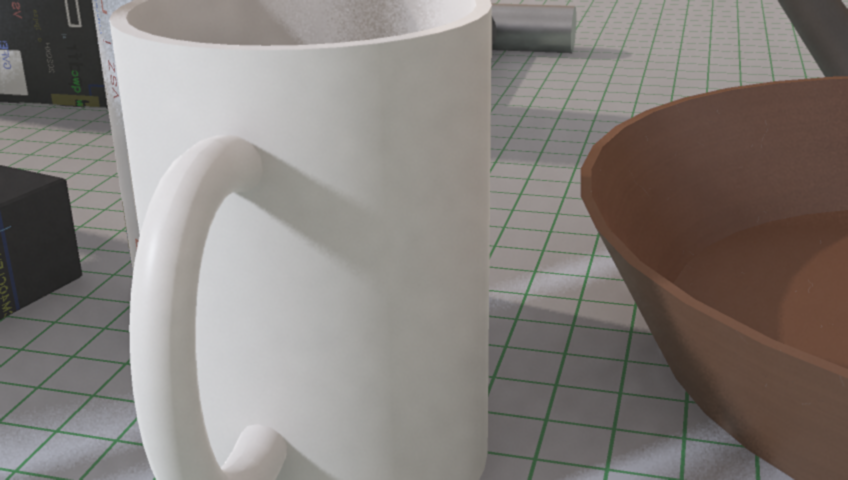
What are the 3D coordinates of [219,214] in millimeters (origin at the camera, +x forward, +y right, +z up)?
(183, -37, 5)

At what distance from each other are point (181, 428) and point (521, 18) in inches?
18.30

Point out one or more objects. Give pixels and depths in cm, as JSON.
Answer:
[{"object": "mug", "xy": [309, 236], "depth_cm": 18.2}]

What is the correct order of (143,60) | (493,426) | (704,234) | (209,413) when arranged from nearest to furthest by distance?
(143,60) → (209,413) → (493,426) → (704,234)

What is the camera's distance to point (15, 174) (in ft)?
1.055

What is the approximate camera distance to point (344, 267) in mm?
186

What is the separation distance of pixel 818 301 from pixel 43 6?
14.91 inches

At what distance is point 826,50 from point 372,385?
0.287 metres

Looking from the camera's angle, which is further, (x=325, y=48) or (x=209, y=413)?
(x=209, y=413)

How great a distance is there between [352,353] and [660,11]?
56.4 centimetres

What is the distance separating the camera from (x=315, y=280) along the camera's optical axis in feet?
0.610

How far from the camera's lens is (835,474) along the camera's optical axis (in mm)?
214

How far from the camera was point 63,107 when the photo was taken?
512mm

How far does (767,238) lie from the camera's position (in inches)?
13.45

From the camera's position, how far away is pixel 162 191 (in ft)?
0.516

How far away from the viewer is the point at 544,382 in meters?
0.270

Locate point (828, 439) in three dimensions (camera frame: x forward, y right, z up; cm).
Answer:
(20.6, 8.1, -4.0)

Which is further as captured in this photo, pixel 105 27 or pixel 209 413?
pixel 105 27
